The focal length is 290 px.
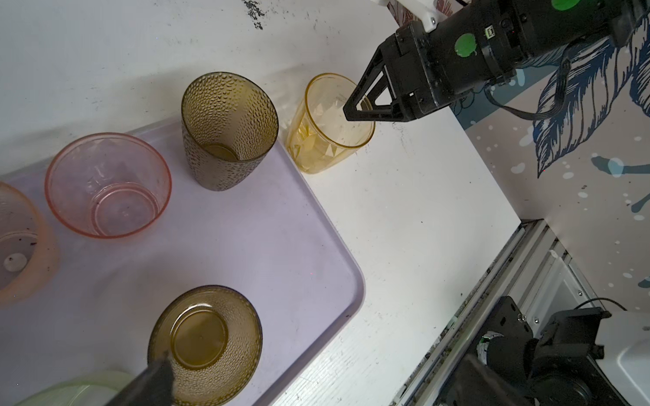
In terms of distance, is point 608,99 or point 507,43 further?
point 608,99

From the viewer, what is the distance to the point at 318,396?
29.7 cm

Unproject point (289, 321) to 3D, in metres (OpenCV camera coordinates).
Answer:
(-0.037, 0.115, 0.304)

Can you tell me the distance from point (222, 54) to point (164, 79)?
3.17 inches

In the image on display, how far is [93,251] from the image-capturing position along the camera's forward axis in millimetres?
244

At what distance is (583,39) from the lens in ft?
0.645

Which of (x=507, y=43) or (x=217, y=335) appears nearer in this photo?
(x=507, y=43)

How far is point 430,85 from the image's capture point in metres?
0.238

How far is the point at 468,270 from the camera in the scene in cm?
45.0

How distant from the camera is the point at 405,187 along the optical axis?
44.1cm

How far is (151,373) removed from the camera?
82 mm

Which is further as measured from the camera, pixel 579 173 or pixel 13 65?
pixel 579 173

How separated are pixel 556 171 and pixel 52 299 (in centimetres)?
70.7

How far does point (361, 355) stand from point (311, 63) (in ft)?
1.210

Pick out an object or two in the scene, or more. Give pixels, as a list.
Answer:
- clear pink glass (108,185)

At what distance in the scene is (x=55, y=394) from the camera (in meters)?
0.131

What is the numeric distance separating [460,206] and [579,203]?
0.231 m

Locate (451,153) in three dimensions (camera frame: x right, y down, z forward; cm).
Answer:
(21.7, -8.1, 51.7)
